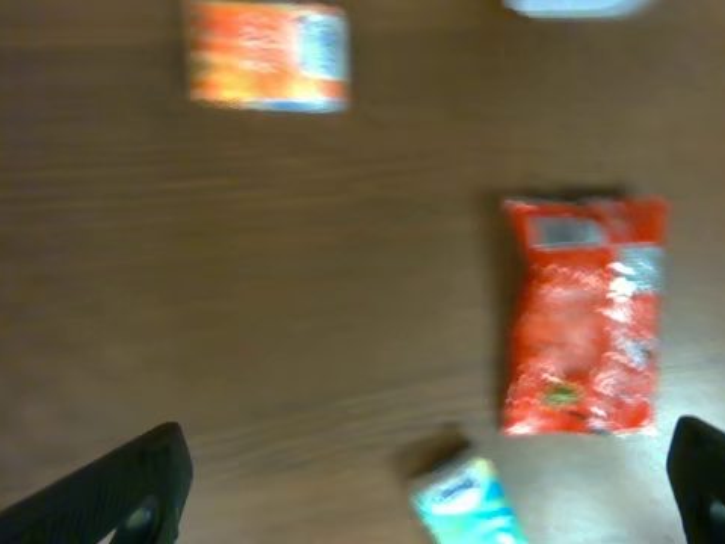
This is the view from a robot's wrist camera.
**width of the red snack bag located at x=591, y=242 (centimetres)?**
It's about 9.5cm across.

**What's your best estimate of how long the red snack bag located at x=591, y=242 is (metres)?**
close to 0.159m

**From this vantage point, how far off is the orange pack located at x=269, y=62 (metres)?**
Depth: 0.271m.

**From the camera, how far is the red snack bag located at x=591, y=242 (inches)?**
It's 12.1in away.

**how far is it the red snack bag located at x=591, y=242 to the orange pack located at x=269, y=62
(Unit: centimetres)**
My estimate is 21.7cm.

